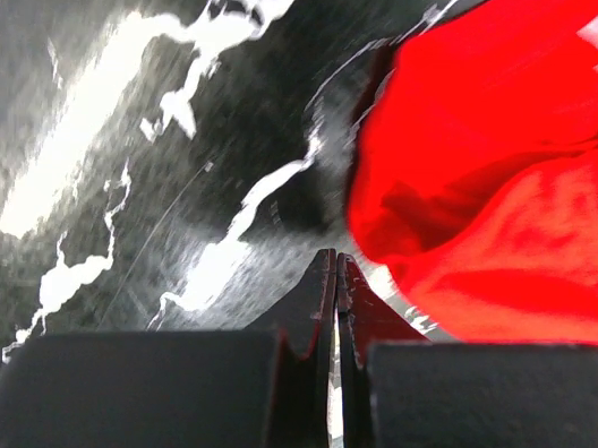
gripper tip distance to the red cloth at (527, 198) = 7.1 cm
